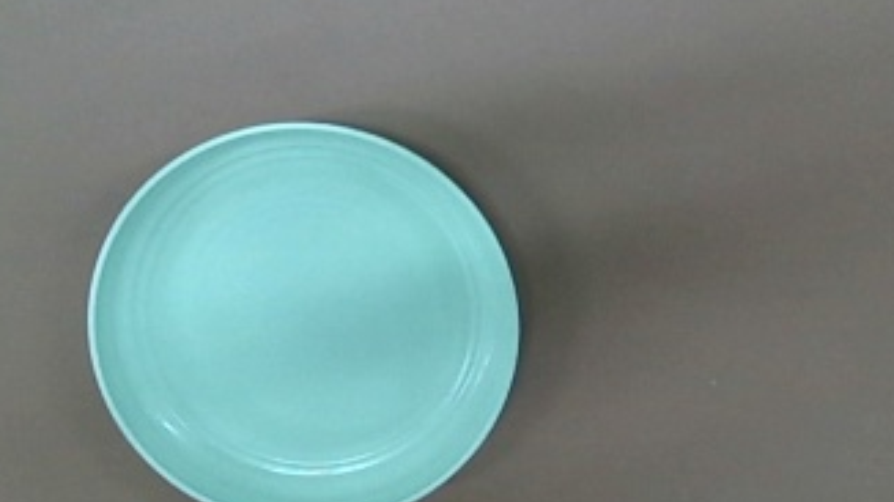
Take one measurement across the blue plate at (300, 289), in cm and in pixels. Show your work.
Actual span ≈ 19.9 cm
Edges: (89, 325), (519, 325)
Span in the image = 519 − 89 = 430 px
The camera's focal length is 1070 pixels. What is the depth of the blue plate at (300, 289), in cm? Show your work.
Distance = focal length × actual span / span in the image = 1070 × 19.9 / 430 = 49.5 cm
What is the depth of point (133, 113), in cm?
49.2
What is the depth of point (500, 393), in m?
0.503
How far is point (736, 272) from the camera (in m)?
0.520
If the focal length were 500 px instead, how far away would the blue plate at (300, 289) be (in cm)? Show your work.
Distance = focal length × actual span / span in the image = 500 × 19.9 / 430 = 23.1 cm
